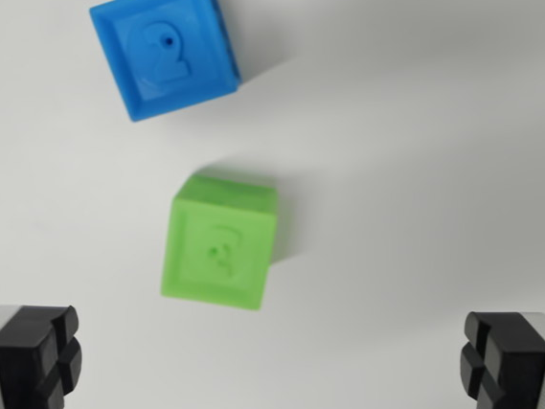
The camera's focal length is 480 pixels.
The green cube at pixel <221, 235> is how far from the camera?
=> Approximately 9.8 inches.
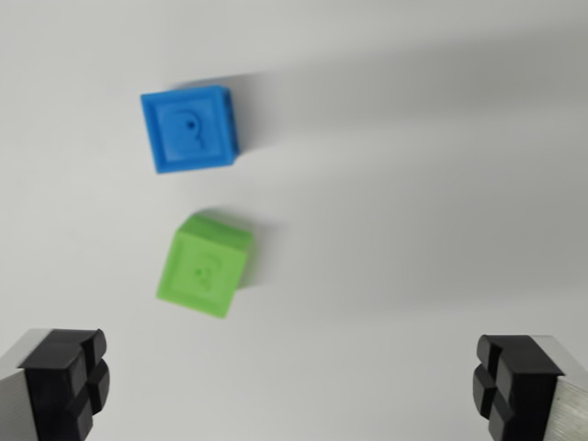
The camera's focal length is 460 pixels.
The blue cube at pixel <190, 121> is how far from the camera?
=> Approximately 12.5 inches.
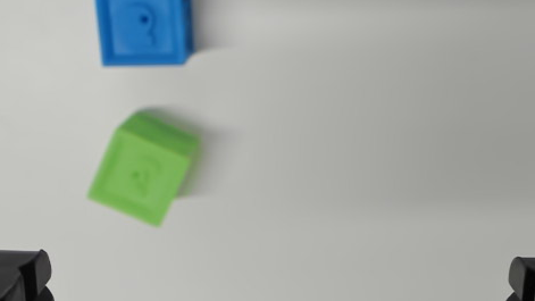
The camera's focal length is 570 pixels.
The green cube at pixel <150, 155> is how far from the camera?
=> Approximately 15.4 inches.
